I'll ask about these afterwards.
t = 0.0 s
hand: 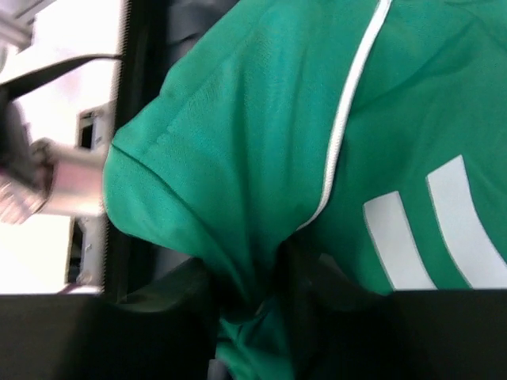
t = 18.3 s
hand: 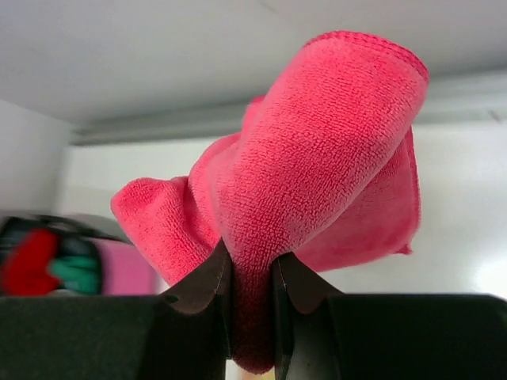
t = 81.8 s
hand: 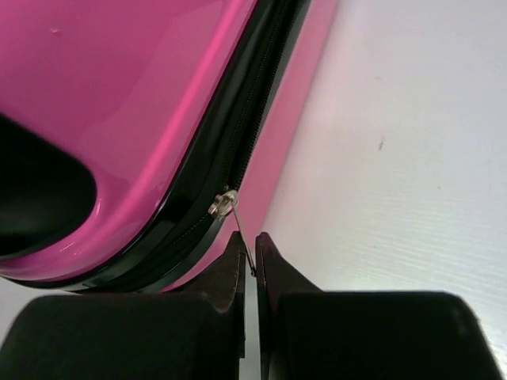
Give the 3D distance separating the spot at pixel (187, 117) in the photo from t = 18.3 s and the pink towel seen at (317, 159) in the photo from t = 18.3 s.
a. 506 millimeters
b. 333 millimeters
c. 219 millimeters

a

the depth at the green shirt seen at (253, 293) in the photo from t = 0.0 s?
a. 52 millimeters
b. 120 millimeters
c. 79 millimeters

b

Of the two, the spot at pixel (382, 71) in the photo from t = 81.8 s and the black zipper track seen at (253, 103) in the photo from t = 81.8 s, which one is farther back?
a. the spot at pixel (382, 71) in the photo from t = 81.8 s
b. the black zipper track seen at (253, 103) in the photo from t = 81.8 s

a

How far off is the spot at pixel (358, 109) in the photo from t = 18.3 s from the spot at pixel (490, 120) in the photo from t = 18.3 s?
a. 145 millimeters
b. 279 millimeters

b

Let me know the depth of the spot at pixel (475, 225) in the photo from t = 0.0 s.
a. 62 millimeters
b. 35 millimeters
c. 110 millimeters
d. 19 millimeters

c

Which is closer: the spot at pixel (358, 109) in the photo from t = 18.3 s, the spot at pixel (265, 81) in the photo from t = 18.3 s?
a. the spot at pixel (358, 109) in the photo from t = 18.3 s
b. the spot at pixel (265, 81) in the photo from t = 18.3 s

a

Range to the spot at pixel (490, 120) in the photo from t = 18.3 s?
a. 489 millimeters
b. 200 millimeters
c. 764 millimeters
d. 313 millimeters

d

